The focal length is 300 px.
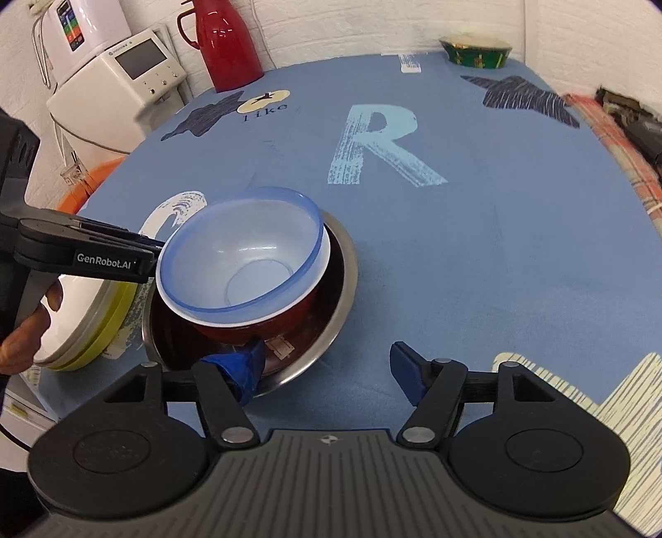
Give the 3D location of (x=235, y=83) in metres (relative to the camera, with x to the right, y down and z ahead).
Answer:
(-0.242, -0.472, 0.655)

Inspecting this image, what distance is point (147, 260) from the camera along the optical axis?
155 millimetres

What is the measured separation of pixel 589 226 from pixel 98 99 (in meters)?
1.05

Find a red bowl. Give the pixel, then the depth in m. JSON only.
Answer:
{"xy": [259, 327], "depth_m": 0.132}

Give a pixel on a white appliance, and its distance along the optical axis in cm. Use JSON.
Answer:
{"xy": [124, 91], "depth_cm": 56.9}

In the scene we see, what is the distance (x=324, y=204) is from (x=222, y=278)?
0.13 metres

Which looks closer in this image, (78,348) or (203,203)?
(78,348)

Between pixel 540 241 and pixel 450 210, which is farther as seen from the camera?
pixel 450 210

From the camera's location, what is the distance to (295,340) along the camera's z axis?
144 millimetres

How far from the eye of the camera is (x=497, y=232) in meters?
0.22

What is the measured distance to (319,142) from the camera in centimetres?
35.6

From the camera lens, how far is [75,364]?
0.663 ft

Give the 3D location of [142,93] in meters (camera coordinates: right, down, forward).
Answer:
(-0.492, -0.459, 0.599)

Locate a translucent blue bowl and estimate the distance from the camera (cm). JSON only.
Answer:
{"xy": [240, 248], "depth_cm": 18.6}

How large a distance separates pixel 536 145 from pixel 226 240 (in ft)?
1.12

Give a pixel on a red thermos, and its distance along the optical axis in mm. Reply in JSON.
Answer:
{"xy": [228, 46], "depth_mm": 583}

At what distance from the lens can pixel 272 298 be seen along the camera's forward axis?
0.419 feet

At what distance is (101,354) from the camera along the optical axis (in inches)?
8.90

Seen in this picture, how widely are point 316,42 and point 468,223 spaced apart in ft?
2.29

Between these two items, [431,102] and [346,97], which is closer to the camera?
[431,102]

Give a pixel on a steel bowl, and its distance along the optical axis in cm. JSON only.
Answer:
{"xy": [348, 265], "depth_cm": 15.3}

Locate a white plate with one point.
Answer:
(79,315)

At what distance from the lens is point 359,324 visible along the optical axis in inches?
7.78
